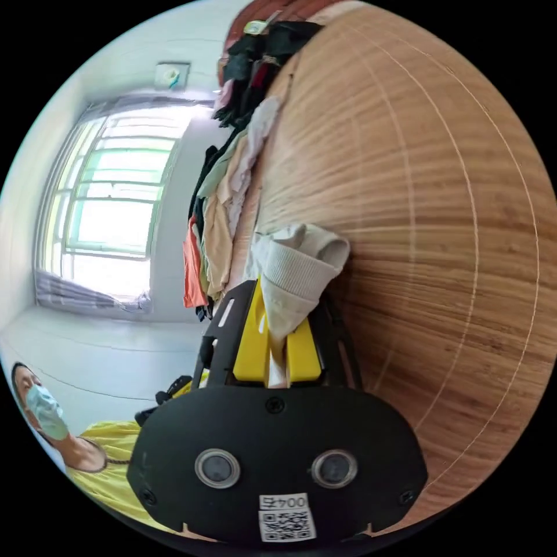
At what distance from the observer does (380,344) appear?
0.133m

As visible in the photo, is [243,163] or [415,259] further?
[243,163]

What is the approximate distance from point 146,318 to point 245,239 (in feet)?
7.058

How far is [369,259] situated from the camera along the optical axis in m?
0.154

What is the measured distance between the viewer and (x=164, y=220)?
1607 millimetres

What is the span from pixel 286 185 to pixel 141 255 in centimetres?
222.4

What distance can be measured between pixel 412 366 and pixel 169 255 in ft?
7.375

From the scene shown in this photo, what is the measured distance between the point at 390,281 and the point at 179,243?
85.29 inches

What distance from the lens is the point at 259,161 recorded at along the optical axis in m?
0.481

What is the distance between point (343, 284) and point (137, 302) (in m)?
2.375

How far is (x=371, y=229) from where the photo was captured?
0.152 metres

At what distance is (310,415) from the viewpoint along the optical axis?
4.2cm

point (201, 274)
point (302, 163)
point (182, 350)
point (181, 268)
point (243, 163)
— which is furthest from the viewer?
point (181, 268)

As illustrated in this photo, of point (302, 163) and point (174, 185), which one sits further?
point (174, 185)

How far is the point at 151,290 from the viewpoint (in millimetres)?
1696

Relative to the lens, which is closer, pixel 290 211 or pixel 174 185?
pixel 290 211

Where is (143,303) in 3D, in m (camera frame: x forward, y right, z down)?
(1.621, -1.743, 0.247)

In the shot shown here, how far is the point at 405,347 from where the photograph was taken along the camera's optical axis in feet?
0.368

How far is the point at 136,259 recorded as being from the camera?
1.572m

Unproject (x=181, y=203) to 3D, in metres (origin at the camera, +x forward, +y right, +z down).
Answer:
(1.653, -1.214, -0.981)

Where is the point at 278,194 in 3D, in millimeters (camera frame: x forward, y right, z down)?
(332, -3, -200)

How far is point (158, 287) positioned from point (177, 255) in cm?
49.6

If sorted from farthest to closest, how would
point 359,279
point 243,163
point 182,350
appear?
point 182,350
point 243,163
point 359,279
